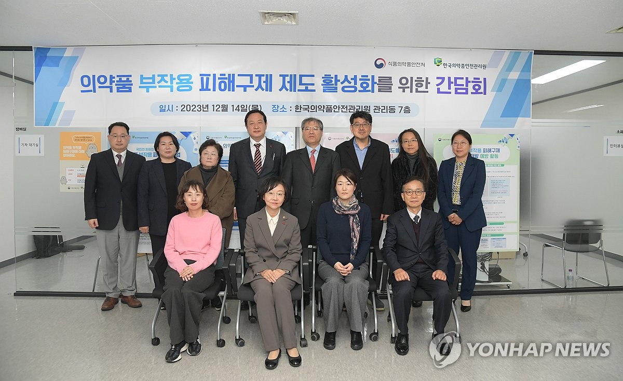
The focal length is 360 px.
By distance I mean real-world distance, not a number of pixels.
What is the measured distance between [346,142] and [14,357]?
11.2 ft

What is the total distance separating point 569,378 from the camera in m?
2.60

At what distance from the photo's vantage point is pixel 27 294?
4.24m

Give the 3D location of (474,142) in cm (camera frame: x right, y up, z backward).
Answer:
(193, 57, -431)

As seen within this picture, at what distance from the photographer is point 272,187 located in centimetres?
314

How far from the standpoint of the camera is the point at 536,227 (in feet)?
14.5

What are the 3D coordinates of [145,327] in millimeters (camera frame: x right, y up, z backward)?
(-1572, -1296, -3436)

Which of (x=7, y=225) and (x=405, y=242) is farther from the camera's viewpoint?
(x=7, y=225)

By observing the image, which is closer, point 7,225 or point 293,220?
point 293,220

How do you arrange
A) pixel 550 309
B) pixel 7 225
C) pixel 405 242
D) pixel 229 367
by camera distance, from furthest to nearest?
pixel 7 225
pixel 550 309
pixel 405 242
pixel 229 367

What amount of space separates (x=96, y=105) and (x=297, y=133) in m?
2.38

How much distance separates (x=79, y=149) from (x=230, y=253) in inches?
99.1

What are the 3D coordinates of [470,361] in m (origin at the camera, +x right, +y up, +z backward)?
(1.24, -1.33, -2.83)

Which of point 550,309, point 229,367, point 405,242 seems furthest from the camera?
point 550,309

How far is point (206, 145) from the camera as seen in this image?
371cm

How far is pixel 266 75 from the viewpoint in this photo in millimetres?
4215

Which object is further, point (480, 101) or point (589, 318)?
point (480, 101)

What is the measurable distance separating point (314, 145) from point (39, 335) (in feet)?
10.1

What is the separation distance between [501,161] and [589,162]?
1118 millimetres

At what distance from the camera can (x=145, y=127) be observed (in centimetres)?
423

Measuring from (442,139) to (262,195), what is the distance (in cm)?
234

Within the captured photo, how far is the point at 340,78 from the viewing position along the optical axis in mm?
4230

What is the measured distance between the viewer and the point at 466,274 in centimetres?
391
